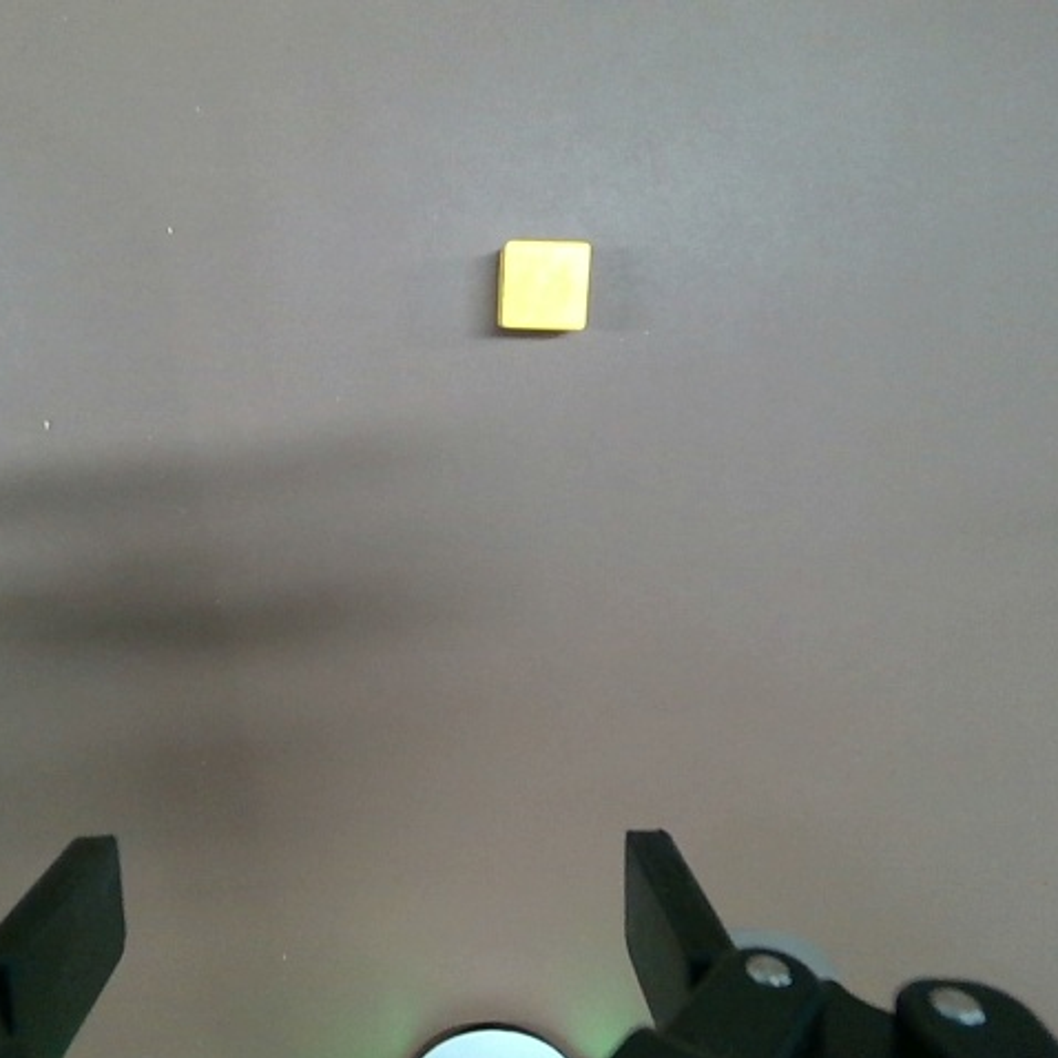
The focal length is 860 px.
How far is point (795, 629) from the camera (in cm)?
60.3
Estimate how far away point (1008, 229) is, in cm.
53.5
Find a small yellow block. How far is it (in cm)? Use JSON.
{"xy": [541, 271], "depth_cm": 51.1}
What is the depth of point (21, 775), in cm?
64.4
